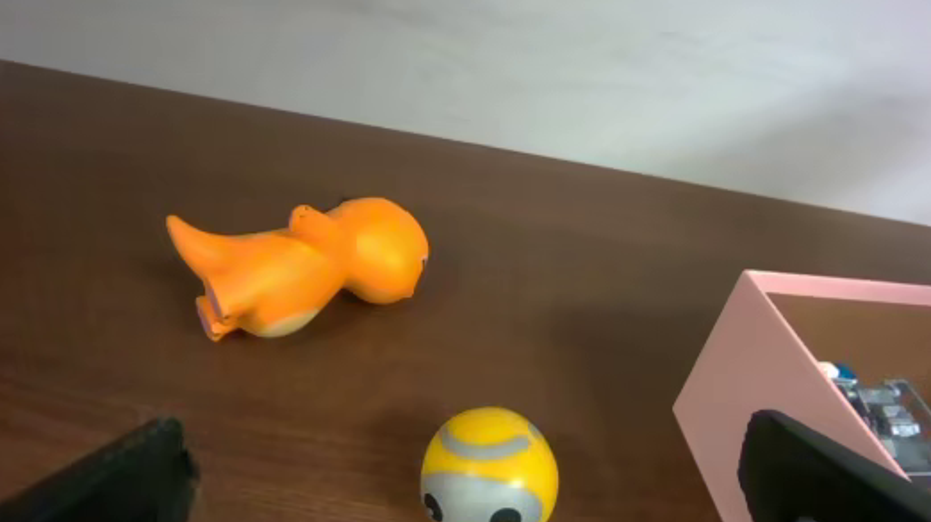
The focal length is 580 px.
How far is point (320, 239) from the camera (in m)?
0.33
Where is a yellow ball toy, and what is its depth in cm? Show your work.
Location: (489, 478)
Edges: (421, 480), (557, 480)
Size in pixels = 557 − 421 = 136 px
Actual size ≈ 5.7 cm
Depth = focal length × actual size / size in pixels = 580 × 5.7 / 136 = 24.3 cm
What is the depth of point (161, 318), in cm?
33.7
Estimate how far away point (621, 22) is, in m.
0.55
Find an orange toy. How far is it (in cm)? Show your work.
Location: (275, 273)
Edges: (199, 278), (427, 257)
Size in pixels = √((427 − 199)² + (278 − 257)²) = 229 px
Actual size ≈ 13.0 cm
Depth = focal length × actual size / size in pixels = 580 × 13.0 / 229 = 32.9 cm
